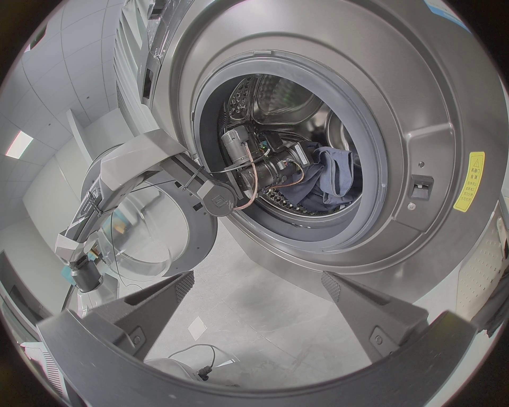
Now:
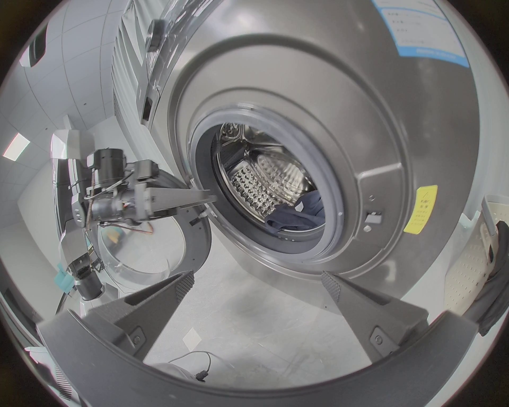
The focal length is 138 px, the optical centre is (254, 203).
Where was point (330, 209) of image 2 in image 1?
[370, 180]
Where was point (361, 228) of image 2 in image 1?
[405, 206]
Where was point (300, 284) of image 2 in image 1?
[315, 276]
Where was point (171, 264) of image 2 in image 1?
[173, 254]
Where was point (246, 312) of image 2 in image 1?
[253, 305]
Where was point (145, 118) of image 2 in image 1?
[145, 95]
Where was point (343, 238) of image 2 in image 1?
[380, 219]
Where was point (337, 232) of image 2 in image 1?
[376, 210]
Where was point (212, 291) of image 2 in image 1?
[218, 281]
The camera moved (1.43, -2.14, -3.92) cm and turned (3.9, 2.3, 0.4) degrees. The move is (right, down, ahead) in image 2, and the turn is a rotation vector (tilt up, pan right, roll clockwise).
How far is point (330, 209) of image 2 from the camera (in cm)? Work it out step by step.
Same point in image 1: (370, 180)
Lens distortion: too large to triangulate
Depth by eye ≈ 14.8 cm
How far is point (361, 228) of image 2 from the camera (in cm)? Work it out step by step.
Same point in image 1: (405, 206)
Lens distortion: too large to triangulate
Depth by eye ≈ 13.7 cm
